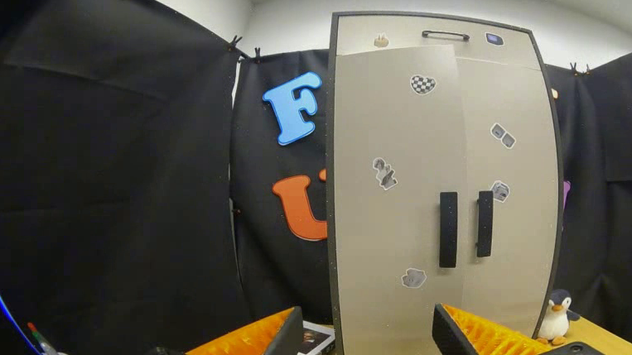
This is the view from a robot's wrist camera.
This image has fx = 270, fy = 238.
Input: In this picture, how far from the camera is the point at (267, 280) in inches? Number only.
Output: 44
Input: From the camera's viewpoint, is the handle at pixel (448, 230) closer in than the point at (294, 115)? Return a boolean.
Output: true
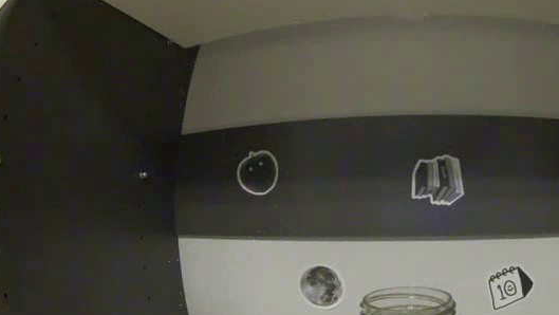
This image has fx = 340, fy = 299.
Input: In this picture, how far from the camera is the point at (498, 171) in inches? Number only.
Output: 8
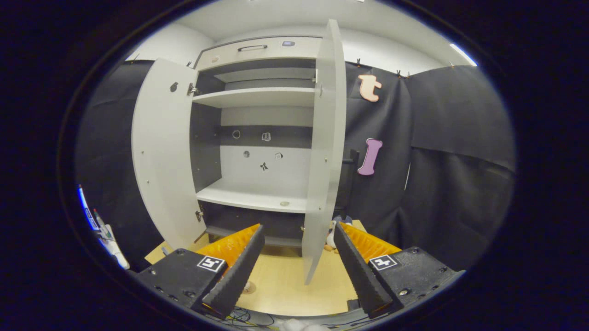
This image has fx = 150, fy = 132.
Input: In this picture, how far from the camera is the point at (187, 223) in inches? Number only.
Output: 17
